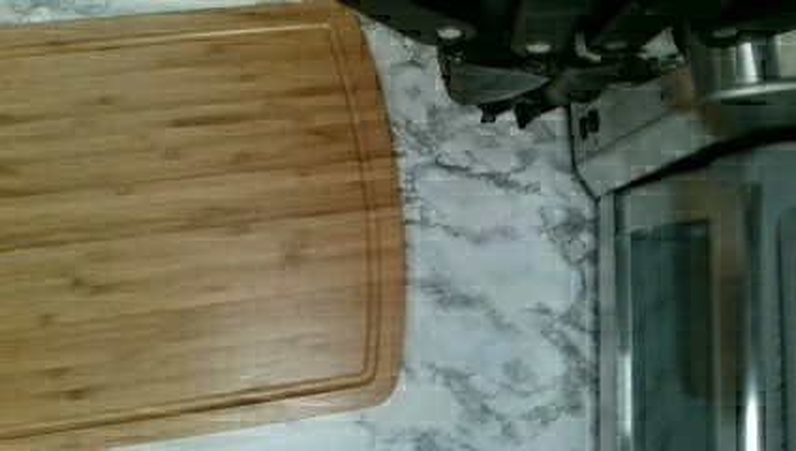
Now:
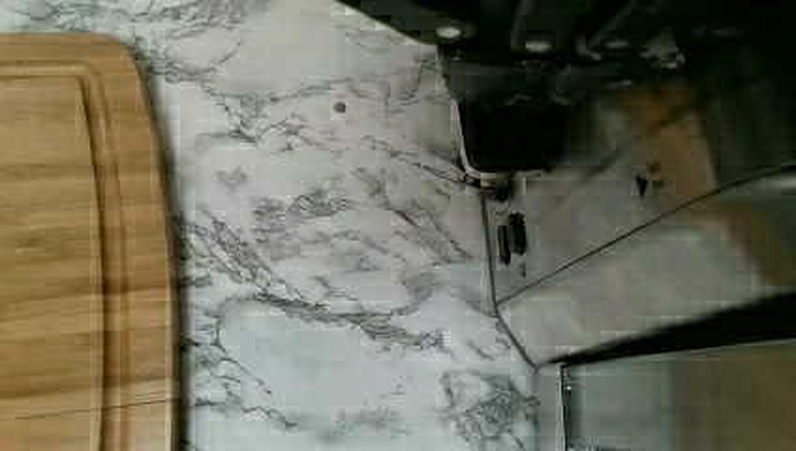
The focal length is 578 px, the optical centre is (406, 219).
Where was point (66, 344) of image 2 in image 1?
[343, 187]
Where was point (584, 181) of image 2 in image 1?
[634, 93]
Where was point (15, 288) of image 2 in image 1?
[312, 157]
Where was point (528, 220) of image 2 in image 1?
[601, 113]
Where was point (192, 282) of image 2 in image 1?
[397, 155]
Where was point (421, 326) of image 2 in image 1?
[527, 180]
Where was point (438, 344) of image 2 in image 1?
[537, 190]
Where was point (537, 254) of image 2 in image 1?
[606, 131]
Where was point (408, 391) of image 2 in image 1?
[520, 216]
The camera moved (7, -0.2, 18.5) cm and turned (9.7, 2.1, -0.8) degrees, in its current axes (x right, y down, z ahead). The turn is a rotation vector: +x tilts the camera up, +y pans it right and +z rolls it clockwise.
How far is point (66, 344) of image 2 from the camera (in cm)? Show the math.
Same point in image 1: (343, 187)
Lens distortion: small
With the camera's turn undone = (343, 187) rotated by (-9.7, -2.1, 0.8) degrees = (321, 284)
Shift in x = 321 − 66 = 255 px
Pixels from centre = 321 − 406 = -85 px
Depth = (focal length × move right − pixels from centre × move ahead) / shift = (578 × 7 − (-85) × 18.5) / 255 = (4046 − (-1572.5)) / 255 = 5618.5 / 255 = 22.0 cm
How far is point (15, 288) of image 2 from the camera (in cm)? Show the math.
Same point in image 1: (312, 157)
Lens distortion: small
With the camera's turn undone = (312, 157) rotated by (-9.7, -2.1, 0.8) degrees = (291, 254)
Shift in x = 291 − 15 = 276 px
Pixels from centre = 291 − 406 = -115 px
Depth = (focal length × move right − pixels from centre × move ahead) / shift = (578 × 7 − (-115) × 18.5) / 276 = (4046 − (-2127.5)) / 276 = 6173.5 / 276 = 22.4 cm
